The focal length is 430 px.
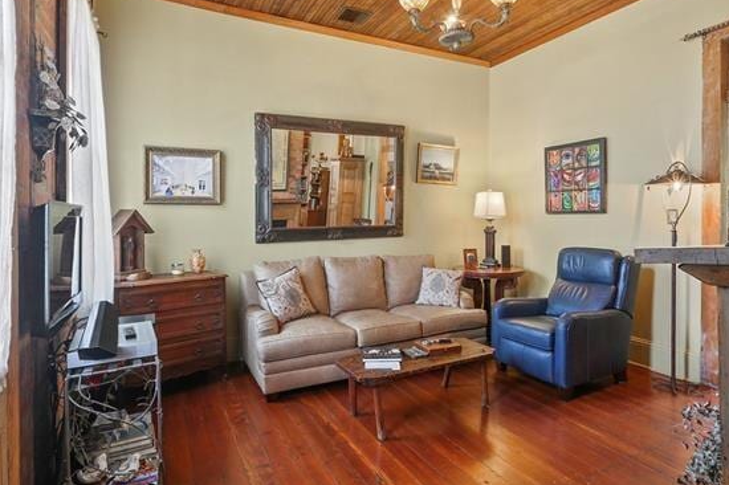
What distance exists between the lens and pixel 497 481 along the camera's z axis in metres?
2.13

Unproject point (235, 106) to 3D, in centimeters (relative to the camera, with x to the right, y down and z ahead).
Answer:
(-117, -123, 390)

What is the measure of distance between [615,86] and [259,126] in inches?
128

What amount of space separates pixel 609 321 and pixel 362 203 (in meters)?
2.48

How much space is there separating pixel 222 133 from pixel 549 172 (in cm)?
327

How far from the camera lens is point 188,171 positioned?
3717 millimetres

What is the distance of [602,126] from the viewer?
393 centimetres

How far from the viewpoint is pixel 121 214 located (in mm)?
3319

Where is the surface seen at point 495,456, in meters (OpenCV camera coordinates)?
(0.72, 1.18, 2.35)

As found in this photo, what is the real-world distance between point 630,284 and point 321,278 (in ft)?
8.51

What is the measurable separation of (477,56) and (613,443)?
423cm

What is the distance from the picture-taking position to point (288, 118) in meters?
4.06

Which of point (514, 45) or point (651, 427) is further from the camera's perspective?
point (514, 45)

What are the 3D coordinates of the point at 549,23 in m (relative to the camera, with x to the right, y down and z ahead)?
(1.81, -2.15, 4.13)

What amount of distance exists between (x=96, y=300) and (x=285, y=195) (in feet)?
6.16

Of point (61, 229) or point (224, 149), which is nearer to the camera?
point (61, 229)

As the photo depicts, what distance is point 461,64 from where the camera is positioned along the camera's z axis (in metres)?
5.02

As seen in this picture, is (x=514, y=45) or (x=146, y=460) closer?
(x=146, y=460)

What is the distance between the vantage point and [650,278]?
3.62 m

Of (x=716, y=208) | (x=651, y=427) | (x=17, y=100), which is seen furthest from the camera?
(x=716, y=208)

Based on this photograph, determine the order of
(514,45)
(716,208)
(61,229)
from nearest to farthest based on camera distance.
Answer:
1. (61,229)
2. (716,208)
3. (514,45)

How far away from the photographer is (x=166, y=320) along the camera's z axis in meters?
3.24

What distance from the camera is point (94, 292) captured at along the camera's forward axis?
262 cm
